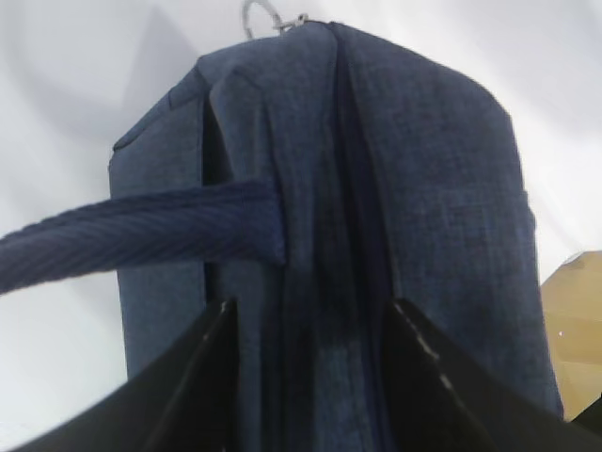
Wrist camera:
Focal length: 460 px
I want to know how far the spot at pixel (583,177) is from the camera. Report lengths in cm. About 41.0 cm
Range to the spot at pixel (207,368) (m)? About 0.089 m
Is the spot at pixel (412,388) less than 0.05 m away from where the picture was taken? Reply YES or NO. NO
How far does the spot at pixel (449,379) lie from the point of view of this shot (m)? About 0.079 m
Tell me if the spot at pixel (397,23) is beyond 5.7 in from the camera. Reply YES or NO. YES
